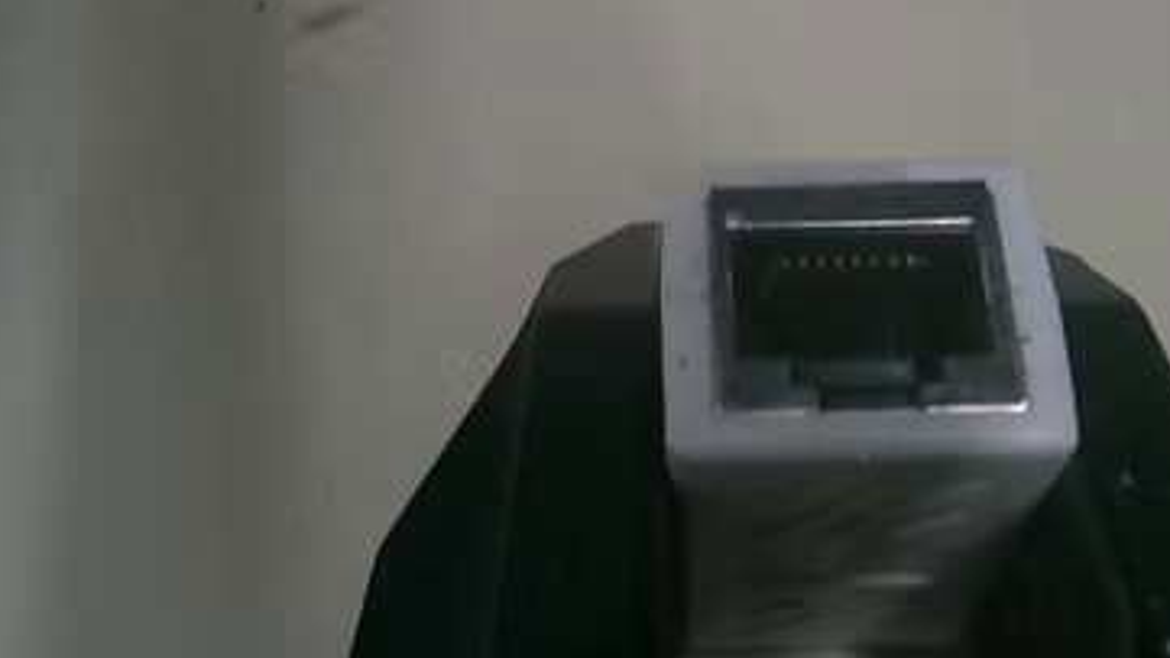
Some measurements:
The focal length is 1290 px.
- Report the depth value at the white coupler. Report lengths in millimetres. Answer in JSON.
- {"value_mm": 70}
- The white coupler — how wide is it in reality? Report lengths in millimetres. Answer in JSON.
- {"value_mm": 21}
